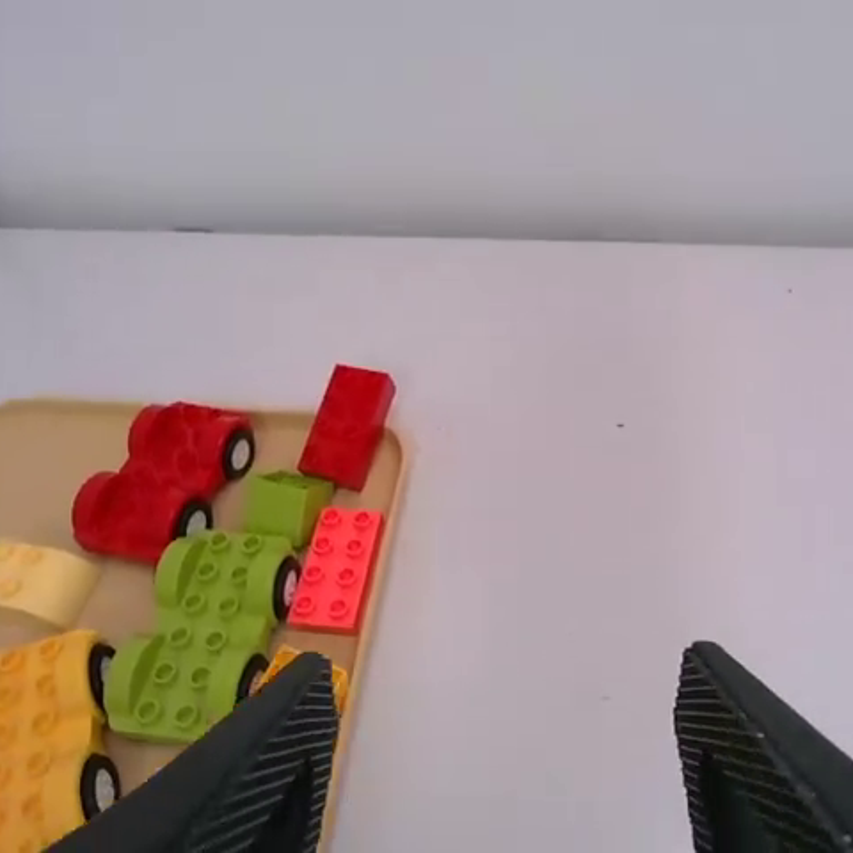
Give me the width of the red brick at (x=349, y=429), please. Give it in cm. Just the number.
3.8
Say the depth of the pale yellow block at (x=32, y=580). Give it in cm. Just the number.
32.2
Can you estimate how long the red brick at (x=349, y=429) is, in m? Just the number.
0.063
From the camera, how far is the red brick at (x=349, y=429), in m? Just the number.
0.363
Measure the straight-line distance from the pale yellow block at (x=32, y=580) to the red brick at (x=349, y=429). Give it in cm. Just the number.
16.2
